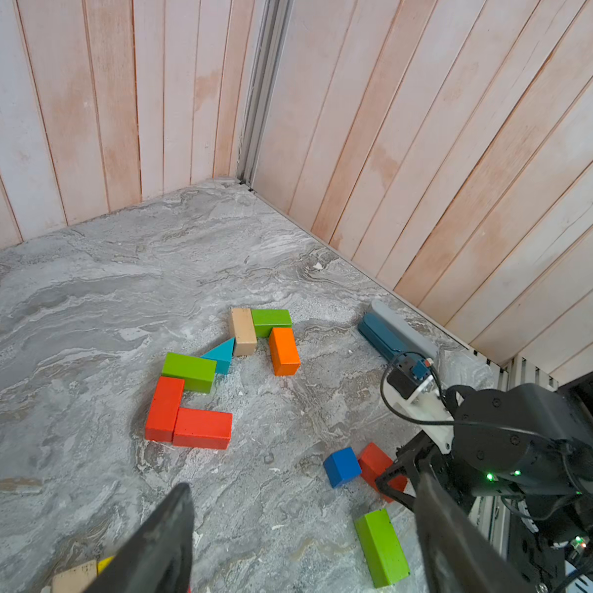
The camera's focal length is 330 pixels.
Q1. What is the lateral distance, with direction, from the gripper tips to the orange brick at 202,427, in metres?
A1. 0.111 m left

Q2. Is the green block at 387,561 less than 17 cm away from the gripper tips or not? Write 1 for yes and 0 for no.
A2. 0

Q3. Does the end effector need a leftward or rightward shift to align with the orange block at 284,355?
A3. Left

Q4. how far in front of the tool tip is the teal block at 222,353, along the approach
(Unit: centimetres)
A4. ~29.6 cm

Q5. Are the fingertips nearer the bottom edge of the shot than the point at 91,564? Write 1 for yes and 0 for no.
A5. 0

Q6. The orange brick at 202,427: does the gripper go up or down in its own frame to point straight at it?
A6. Down

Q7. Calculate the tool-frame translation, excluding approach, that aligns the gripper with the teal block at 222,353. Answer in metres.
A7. 0.106 m left, 0.161 m down

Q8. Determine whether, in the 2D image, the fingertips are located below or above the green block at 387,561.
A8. Above

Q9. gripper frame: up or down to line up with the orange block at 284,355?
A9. Down

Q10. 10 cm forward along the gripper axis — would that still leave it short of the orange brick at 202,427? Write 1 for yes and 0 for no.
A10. 1

